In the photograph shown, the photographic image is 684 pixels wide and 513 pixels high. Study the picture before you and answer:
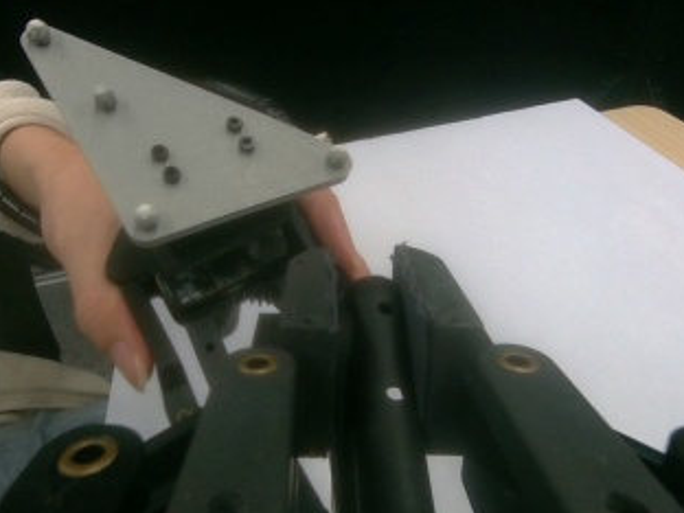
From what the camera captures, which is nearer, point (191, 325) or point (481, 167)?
point (191, 325)

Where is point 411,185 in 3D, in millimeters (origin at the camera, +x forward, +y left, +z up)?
(454, -65, 67)

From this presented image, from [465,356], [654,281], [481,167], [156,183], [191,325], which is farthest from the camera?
[481,167]

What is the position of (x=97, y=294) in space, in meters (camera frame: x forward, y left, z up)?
(0.157, 0.082, -0.013)

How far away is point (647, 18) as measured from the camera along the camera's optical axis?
1.260 meters

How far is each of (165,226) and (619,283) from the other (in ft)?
1.078

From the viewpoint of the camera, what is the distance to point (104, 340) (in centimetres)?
15.4

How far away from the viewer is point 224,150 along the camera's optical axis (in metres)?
0.134

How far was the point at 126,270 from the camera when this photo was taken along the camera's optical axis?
0.527 ft

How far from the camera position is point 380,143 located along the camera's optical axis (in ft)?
1.693

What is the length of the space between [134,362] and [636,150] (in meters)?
0.494

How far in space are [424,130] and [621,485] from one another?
511mm

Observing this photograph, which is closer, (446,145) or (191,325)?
(191,325)

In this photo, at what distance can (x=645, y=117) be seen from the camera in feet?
1.797

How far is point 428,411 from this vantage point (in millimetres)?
81

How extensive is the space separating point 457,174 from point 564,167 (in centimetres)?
9.9

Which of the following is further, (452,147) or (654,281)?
(452,147)

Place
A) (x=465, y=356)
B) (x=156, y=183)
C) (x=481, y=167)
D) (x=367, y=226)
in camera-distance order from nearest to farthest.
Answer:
1. (x=465, y=356)
2. (x=156, y=183)
3. (x=367, y=226)
4. (x=481, y=167)

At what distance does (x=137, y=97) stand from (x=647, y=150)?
492 millimetres

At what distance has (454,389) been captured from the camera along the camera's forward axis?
0.080m

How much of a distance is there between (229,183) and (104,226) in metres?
0.067

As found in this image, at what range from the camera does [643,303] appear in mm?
331

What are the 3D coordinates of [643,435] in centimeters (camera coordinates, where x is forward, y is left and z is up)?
(26.3, -16.2, -9.6)
